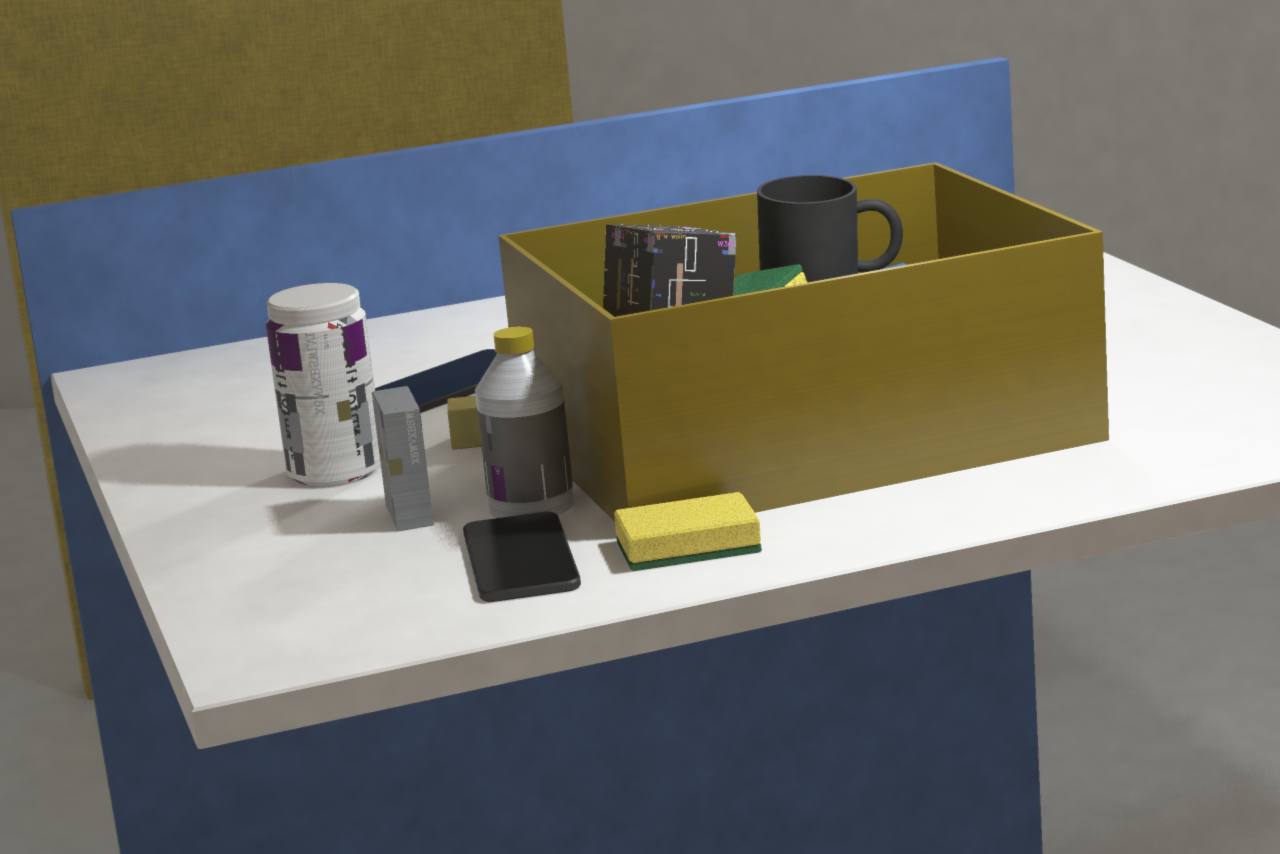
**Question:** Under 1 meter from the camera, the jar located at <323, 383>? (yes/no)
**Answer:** No.

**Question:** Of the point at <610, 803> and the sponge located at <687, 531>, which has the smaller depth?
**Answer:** The sponge located at <687, 531>.

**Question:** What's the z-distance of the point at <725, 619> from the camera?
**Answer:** 1.78 meters.

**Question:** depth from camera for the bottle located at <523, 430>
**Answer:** 1.93 meters.

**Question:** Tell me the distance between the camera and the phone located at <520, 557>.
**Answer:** 1.86 meters.

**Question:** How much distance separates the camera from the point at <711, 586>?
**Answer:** 1.79 meters.

